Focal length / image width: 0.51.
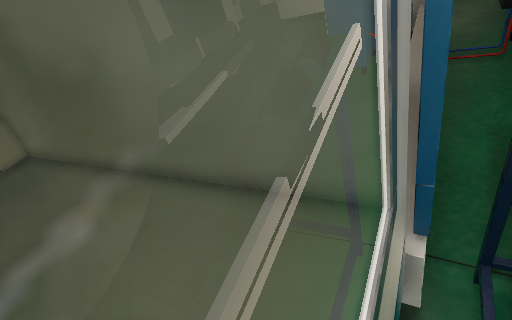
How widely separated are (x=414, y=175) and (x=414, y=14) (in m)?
1.732

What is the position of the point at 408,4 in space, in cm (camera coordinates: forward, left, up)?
(32.5, -17.1, 17.4)

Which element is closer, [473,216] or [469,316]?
[469,316]

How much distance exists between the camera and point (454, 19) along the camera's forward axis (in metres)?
3.996

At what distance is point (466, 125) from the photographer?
89.82 inches

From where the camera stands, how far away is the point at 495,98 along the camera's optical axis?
2.438 meters

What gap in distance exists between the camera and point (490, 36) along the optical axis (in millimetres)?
3318

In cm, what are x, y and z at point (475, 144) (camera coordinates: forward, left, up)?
(210.0, -159.0, 11.2)

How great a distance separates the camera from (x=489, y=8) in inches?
155.60

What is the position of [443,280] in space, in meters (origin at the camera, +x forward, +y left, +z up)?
(1.453, -0.940, -0.604)

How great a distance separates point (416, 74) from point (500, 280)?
1.063 metres

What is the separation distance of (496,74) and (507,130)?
0.920 metres

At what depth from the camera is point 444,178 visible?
1941 millimetres

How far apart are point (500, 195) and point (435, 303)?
0.647m

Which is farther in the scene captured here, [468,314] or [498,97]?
[498,97]

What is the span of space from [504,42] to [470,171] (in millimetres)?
2192

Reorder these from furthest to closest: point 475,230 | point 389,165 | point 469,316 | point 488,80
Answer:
point 488,80
point 475,230
point 469,316
point 389,165

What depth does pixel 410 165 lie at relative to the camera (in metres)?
0.855

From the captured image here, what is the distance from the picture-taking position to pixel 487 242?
1213 mm

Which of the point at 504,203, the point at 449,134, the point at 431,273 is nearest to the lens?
the point at 504,203

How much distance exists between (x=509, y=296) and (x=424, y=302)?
1.172 feet

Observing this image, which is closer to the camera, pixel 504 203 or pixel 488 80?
pixel 504 203

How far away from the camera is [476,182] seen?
1846 mm
